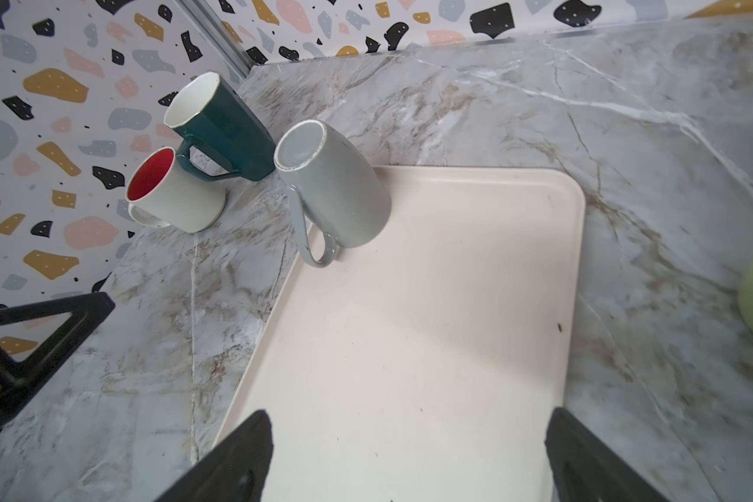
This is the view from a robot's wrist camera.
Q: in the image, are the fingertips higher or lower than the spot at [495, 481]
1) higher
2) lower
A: 1
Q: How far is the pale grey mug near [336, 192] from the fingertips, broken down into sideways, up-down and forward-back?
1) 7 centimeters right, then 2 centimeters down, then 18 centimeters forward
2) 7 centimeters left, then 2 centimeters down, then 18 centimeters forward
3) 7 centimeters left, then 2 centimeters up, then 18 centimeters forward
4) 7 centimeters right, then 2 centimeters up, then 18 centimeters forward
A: 3
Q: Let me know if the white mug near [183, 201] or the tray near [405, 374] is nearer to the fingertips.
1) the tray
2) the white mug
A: 1
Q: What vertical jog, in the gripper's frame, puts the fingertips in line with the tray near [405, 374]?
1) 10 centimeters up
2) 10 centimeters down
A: 2
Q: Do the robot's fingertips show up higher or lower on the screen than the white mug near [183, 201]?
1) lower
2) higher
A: 1
